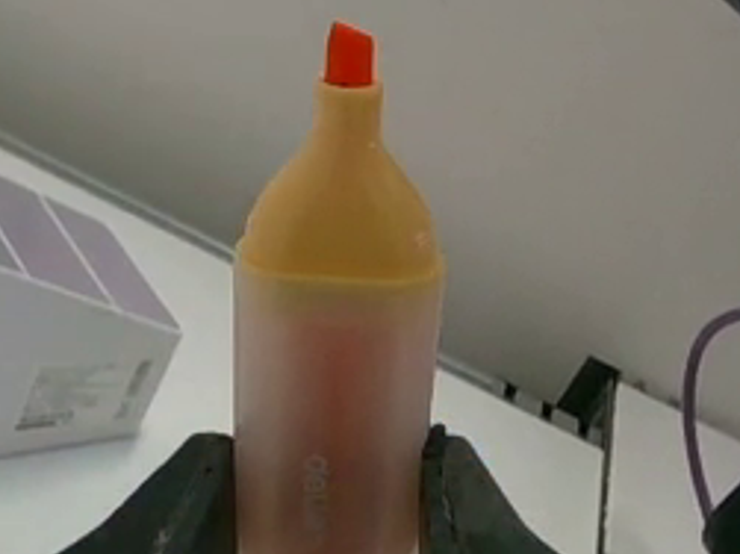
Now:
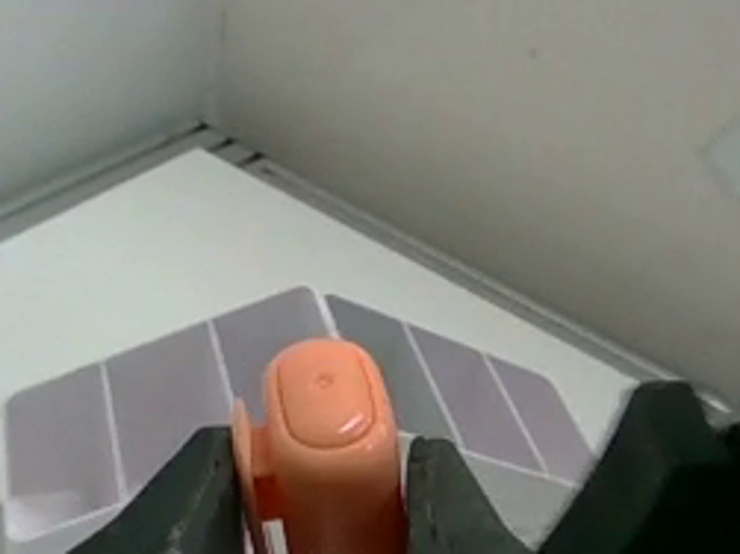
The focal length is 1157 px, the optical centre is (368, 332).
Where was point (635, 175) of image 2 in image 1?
[180, 37]
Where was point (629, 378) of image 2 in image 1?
[180, 239]
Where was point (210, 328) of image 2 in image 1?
out of view
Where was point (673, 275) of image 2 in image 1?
[218, 141]
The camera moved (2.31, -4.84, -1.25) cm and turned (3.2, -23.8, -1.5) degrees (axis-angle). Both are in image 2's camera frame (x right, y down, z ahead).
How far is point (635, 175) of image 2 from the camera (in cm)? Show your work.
In image 1: (180, 37)
Lens distortion: small
Corrected for the turn = (180, 37) rotated by (-3.2, 23.8, 1.5) degrees = (675, 102)
Parallax in y = 102 - 175 = -73 px
Pixels from centre = 102 - 332 = -230 px
Depth = (focal length * move down - pixels from centre * move ahead) / parallax = (1157 * (-4.84) - (-230) * (-1.25)) / (-73) = (-5599.88 - 287.5) / (-73) = -5887.38 / (-73) = 80.6 cm
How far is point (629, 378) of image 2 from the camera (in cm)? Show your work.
In image 1: (180, 239)
Lens distortion: small
Corrected for the turn = (180, 239) rotated by (-3.2, 23.8, 1.5) degrees = (670, 305)
Parallax in y = 305 - 378 = -73 px
Pixels from centre = 305 - 332 = -27 px
Depth = (focal length * move down - pixels from centre * move ahead) / parallax = (1157 * (-4.84) - (-27) * (-1.25)) / (-73) = (-5599.88 - 33.75) / (-73) = -5633.63 / (-73) = 77.2 cm
